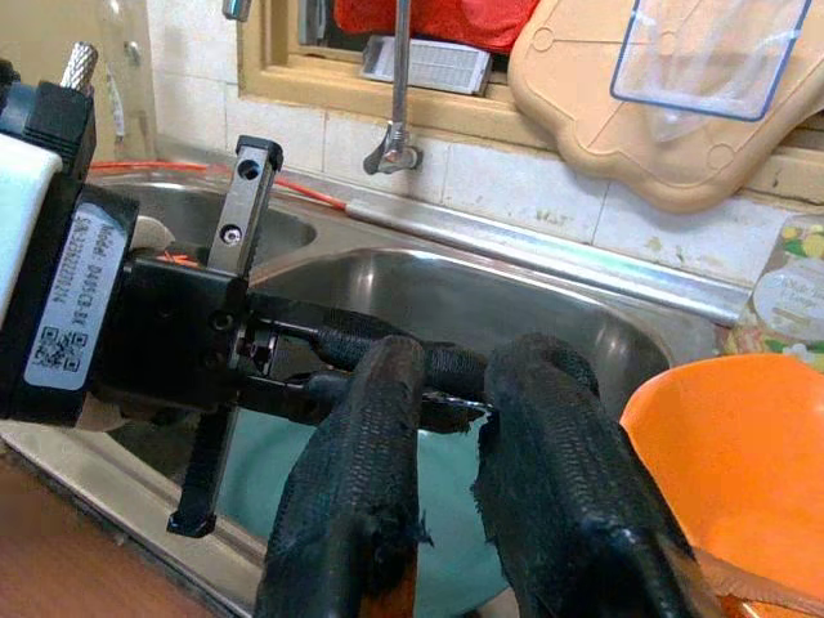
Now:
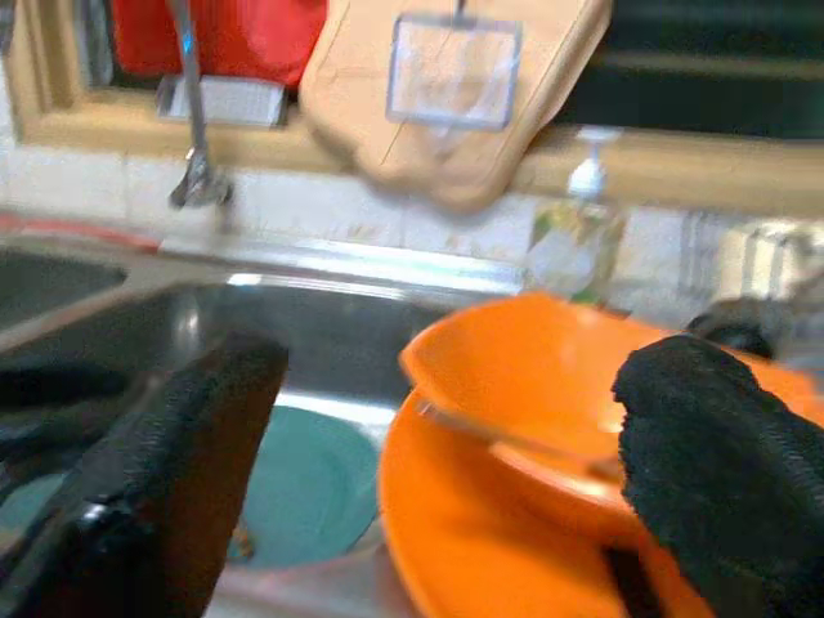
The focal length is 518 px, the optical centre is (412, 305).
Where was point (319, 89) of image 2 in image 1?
[532, 57]
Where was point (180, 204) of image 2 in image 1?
[374, 168]
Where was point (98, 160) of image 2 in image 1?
[303, 115]
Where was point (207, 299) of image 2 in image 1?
[385, 265]
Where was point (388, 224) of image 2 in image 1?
[582, 214]
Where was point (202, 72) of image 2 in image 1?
[411, 34]
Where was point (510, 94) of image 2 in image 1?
[778, 74]
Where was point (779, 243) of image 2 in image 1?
out of view
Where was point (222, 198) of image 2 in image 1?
[411, 165]
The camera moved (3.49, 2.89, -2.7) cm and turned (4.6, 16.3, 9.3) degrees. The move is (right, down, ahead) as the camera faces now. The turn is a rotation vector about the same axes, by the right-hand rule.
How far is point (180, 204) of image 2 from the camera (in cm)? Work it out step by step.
In image 1: (374, 168)
Lens distortion: small
Corrected for the turn = (374, 168) rotated by (-4.6, -16.3, -9.3) degrees = (201, 225)
Disparity in x = 201 − 180 = 21 px
Pixels from centre = 201 − 412 = -211 px
Depth = (focal length × move right − pixels from centre × move ahead) / disparity = (518 × 3.49 − (-211) × (-2.7)) / 21 = (1807.82 − 569.7) / 21 = 1238.12 / 21 = 59.0 cm
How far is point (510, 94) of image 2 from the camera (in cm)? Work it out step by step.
In image 1: (778, 74)
Lens distortion: small
Corrected for the turn = (778, 74) rotated by (-4.6, -16.3, -9.3) degrees = (552, 112)
Disparity in x = 552 − 510 = 42 px
Pixels from centre = 552 − 412 = 140 px
Depth = (focal length × move right − pixels from centre × move ahead) / disparity = (518 × 3.49 − 140 × (-2.7)) / 42 = (1807.82 − (-378)) / 42 = 2185.82 / 42 = 52.0 cm
